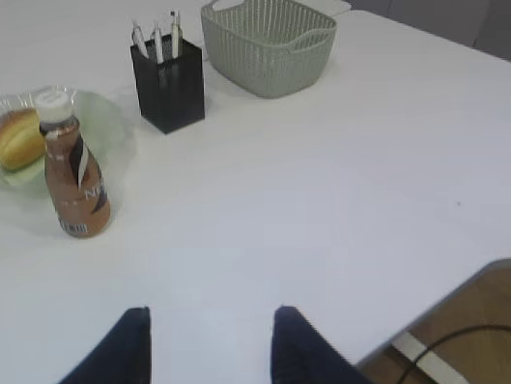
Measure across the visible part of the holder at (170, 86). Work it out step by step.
Actual size ≈ 9.5 cm
Opposite edges: (137, 90), (202, 79)
Size in the image = √((202 − 137)² + (90 − 79)²) = 66 px
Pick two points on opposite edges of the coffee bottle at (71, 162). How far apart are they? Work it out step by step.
Actual size ≈ 5.1 cm
Opposite edges: (44, 172), (93, 155)
Size in the image = √((93 − 44)² + (172 − 155)²) = 52 px
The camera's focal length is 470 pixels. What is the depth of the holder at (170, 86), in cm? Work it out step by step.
Depth = focal length × actual size / size in the image = 470 × 9.5 / 66 = 67.7 cm
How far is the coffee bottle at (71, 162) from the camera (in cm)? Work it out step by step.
Depth = focal length × actual size / size in the image = 470 × 5.1 / 52 = 46.1 cm
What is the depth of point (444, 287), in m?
0.47
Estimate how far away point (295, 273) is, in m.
0.49
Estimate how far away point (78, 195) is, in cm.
49.1
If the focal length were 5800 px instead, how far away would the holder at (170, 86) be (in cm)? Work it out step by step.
Depth = focal length × actual size / size in the image = 5800 × 9.5 / 66 = 834.8 cm
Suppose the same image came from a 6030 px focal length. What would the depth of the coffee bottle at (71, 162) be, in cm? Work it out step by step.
Depth = focal length × actual size / size in the image = 6030 × 5.1 / 52 = 591.4 cm
